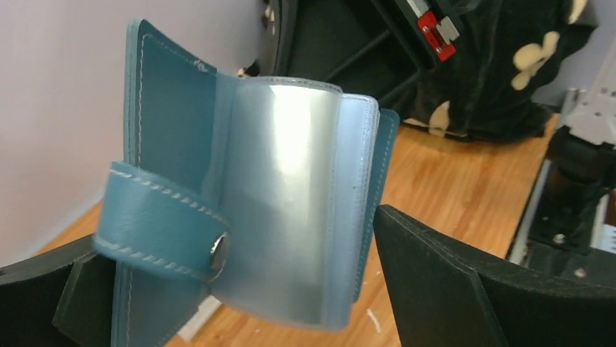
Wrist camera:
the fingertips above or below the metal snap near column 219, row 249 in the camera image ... above
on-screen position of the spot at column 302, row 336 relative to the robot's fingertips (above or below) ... below
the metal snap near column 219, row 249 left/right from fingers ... left 1.3 cm
